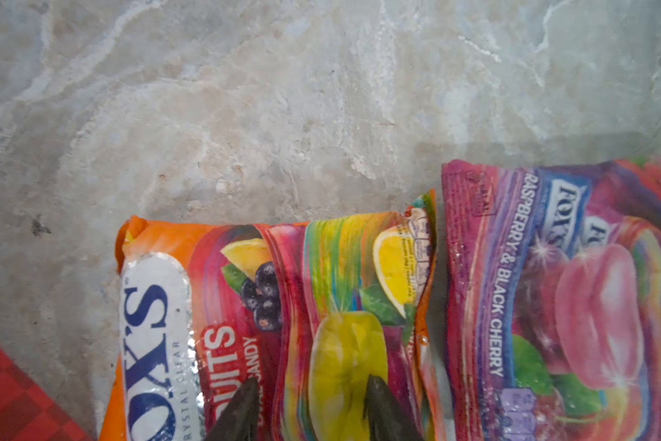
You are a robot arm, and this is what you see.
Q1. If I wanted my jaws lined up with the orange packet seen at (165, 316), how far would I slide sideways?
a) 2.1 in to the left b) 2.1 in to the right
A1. a)

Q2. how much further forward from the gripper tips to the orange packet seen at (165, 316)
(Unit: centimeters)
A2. 1.2 cm.

